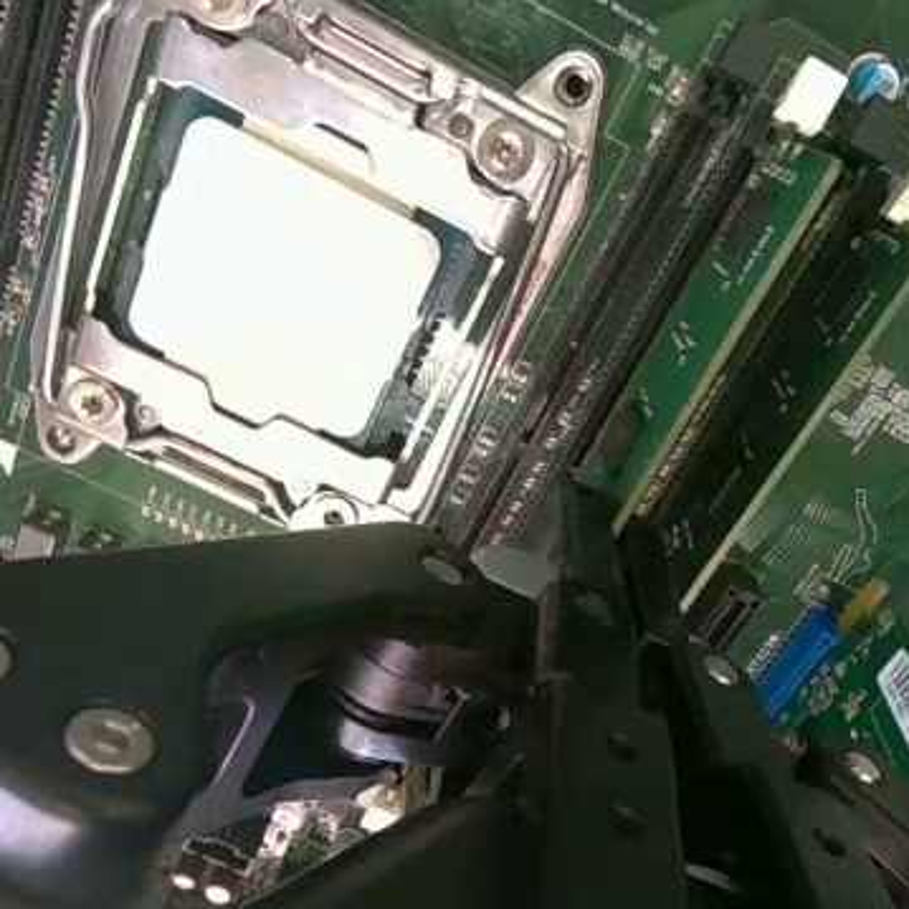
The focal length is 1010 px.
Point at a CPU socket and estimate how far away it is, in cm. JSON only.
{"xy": [320, 224], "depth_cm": 15.7}
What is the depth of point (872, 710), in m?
0.164
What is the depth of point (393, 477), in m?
0.180
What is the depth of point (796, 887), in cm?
8.7
